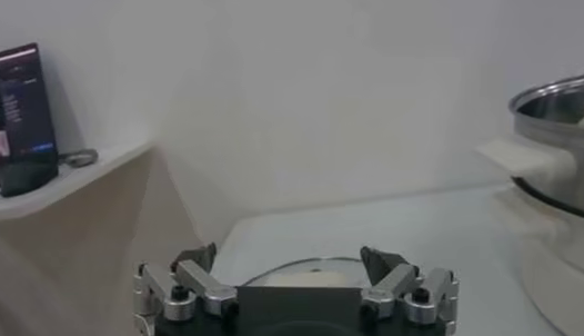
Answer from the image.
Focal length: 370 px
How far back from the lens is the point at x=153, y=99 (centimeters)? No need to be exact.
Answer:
76 cm
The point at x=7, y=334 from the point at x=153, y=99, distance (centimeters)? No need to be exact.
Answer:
88 cm
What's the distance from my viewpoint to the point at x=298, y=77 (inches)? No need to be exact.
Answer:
28 in
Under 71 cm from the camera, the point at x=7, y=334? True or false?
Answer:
false
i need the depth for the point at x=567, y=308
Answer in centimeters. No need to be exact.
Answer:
34 cm
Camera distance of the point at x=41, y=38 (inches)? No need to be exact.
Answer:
30 in
